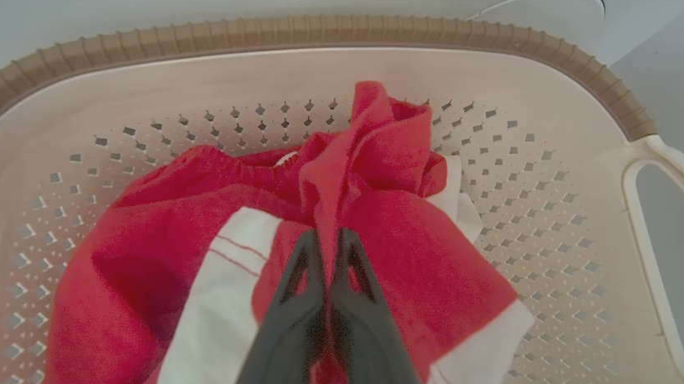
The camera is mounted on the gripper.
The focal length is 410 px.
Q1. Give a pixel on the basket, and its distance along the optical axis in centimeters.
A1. (276, 36), 18.0 centimeters

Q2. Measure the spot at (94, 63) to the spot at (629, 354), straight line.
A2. 27.8 centimeters

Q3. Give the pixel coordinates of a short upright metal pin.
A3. There isn't a short upright metal pin in this view.

